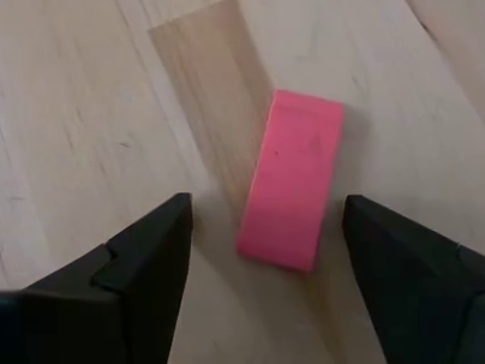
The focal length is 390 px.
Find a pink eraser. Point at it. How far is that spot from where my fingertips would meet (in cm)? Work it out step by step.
Where the fingertips would meet: pixel (269, 218), depth ≈ 11.0 cm
Pink eraser: pixel (291, 179), depth ≈ 10.5 cm
Ahead = object depth - fingertip depth = 10.5 - 11.0 = -0.5 cm
Right of the fingertips ≈ 0.6 cm
Down from the fingertips ≈ -1.1 cm
Total distance = √(ahead² + right² + down²) = √((-0.5)² + 0.6² + (-1.1)²) = 1.3 cm
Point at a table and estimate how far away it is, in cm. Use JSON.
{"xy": [27, 112], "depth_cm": 11.4}
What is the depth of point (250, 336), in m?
0.100
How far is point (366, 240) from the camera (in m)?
0.090
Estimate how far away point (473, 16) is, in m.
0.124
